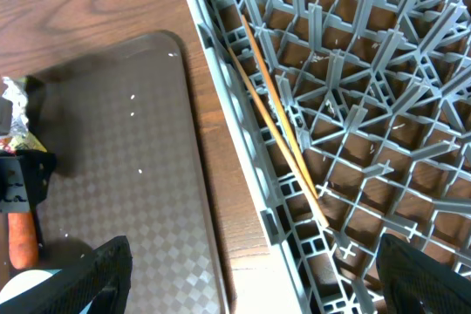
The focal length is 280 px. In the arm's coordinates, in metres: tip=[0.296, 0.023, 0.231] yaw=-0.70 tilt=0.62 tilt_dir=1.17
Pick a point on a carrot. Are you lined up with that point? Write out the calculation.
Carrot: at (23, 243)
Going straight down, the gripper lands at: (299, 218)
Offset right in the picture ≈ -0.359 m
Offset up in the picture ≈ -0.038 m
Picture right, in the arm's axes = (cos(yaw), sin(yaw)) = (cos(-0.70), sin(-0.70)) = (0.765, -0.644)
Picture up, in the arm's axes = (-sin(yaw), cos(yaw)) = (0.644, 0.765)
Move = offset right * picture right + offset up * picture up = -0.359 * (0.765, -0.644) + (-0.038) * (0.644, 0.765) = (-0.299, 0.202) m
Goal = tip + move = (0.296, 0.023) + (-0.299, 0.202) = (-0.003, 0.225) m
Length of the move = sqrt((-0.299)^2 + 0.202^2) = 0.361 m
Lined up (within 0.02 m)? 0.361 >= 0.02, so no
